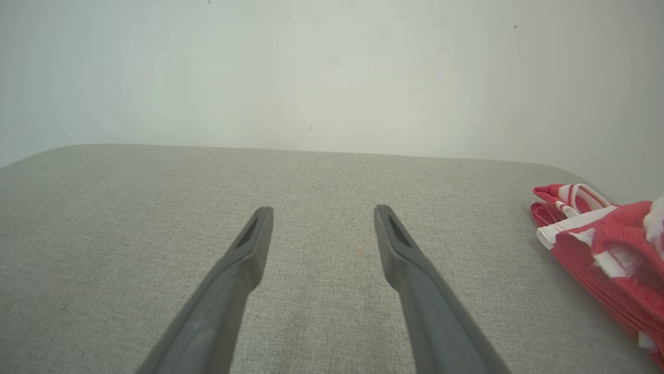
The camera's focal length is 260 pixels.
<question>From this vantage point, how far off is the point at column 203, row 24, in centimetres?</question>
<answer>About 51.1 cm.</answer>
<question>For this photo, is the point at column 465, row 112 or the point at column 270, row 270 closer to the camera?</question>
<answer>The point at column 270, row 270 sits closer.</answer>
<question>Need to know if the point at column 503, row 347 is further from the camera than the point at column 346, row 216. Write 1 for yes and 0 for no.</question>
<answer>0</answer>
<question>The point at column 288, row 321 — depth, in centimetres?</question>
<answer>Close to 18.0 cm.</answer>
<question>Estimate depth: the point at column 461, row 227. (Unit: centimetres)</question>
<answer>Somewhere near 25.7 cm.</answer>
<question>Please compute the straight-line distance between the point at column 203, row 24 and the point at column 503, row 347. (Unit: centimetres)</question>
<answer>Just about 69.7 cm.</answer>
